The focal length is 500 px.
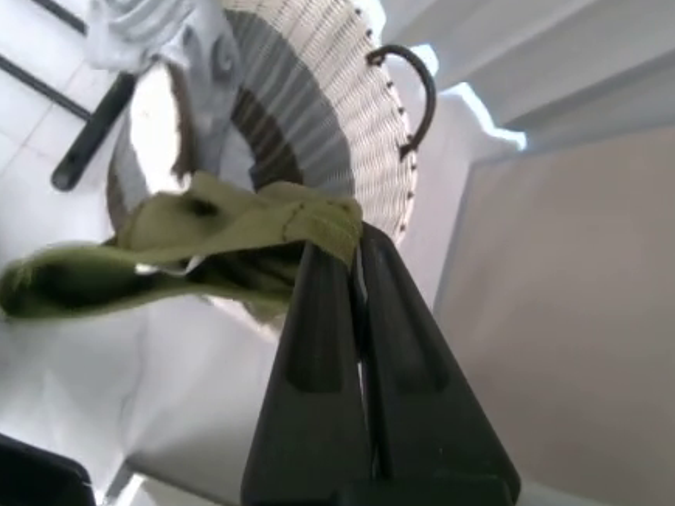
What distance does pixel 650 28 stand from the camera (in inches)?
41.66

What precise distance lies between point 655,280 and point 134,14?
0.95 meters

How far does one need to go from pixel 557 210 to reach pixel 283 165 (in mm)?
651

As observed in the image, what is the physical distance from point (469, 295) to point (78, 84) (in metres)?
0.94

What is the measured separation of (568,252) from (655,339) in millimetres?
256

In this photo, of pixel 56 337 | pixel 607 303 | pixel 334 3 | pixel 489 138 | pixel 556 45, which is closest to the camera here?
pixel 334 3

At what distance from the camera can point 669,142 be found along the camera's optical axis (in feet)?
3.50

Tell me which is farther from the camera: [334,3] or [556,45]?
[556,45]

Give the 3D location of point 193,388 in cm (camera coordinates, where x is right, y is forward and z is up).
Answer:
(-27.5, 93.0, -25.6)

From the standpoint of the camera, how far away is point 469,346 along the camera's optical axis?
45.29 inches

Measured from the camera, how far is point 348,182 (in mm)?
790

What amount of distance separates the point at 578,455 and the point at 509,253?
0.47 metres

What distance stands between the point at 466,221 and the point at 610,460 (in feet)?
2.13

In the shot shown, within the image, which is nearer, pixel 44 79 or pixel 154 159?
pixel 154 159

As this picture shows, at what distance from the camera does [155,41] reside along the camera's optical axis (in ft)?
1.44

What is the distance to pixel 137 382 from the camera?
2.882 feet

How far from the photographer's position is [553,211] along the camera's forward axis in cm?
117.7

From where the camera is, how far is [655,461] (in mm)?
818

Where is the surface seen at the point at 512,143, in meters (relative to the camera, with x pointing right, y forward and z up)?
(0.507, 1.504, 0.321)

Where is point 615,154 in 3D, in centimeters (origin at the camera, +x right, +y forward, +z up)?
(61.0, 114.6, 21.8)

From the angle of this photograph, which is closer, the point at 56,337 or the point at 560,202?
the point at 56,337

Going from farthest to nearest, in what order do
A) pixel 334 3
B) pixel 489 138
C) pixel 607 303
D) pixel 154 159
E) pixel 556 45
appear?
pixel 489 138 → pixel 556 45 → pixel 607 303 → pixel 334 3 → pixel 154 159

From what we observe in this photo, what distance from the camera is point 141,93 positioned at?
552 millimetres
